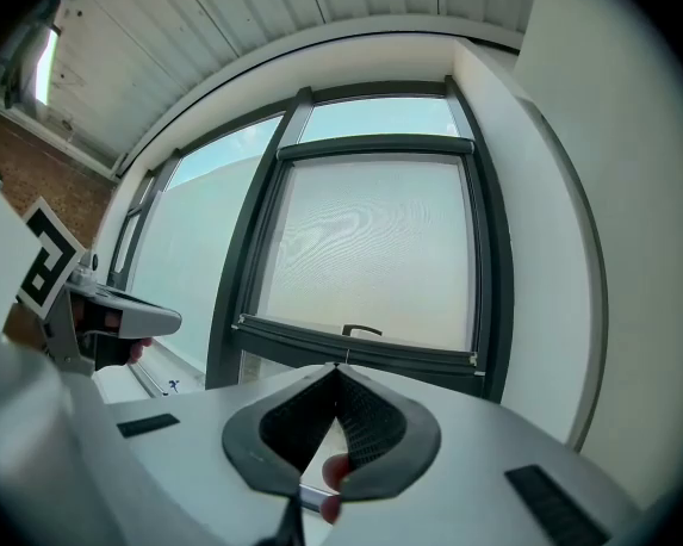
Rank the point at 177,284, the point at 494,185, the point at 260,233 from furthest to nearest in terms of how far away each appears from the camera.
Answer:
the point at 177,284 > the point at 260,233 > the point at 494,185

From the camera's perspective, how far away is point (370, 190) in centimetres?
69.4

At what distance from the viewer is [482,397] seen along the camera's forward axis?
0.370 metres

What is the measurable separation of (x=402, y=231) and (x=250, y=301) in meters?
0.621

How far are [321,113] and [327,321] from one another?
1.213 meters

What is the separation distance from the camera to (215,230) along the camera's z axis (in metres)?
0.828

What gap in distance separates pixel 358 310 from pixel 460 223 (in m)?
0.489

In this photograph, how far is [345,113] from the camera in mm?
867

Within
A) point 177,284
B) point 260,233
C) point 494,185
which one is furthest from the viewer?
point 177,284

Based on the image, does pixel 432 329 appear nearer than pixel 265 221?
Yes

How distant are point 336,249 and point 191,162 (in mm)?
1712

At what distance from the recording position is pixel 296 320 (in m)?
0.630

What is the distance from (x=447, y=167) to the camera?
0.644 metres

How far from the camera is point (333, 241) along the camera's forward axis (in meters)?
0.672

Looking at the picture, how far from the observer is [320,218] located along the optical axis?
2.330ft

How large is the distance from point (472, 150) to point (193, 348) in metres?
1.527

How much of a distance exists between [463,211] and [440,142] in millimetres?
286

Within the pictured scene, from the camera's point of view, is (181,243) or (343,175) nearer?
(343,175)

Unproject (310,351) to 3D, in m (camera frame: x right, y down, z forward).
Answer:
(-0.095, 0.241, 0.523)

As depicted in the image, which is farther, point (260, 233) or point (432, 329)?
point (260, 233)

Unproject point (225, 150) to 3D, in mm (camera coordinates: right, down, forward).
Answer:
(-854, -916, 1049)

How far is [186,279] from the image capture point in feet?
2.691

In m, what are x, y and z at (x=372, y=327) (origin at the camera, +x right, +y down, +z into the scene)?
(0.101, 0.176, 0.567)
